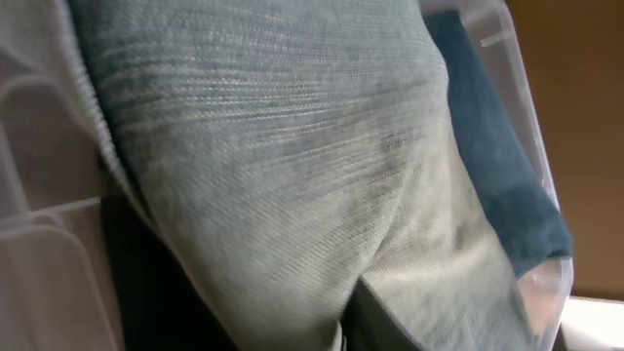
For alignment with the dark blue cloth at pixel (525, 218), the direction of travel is right.
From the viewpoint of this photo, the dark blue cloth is 24 centimeters away.
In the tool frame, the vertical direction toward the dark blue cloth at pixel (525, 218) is down.
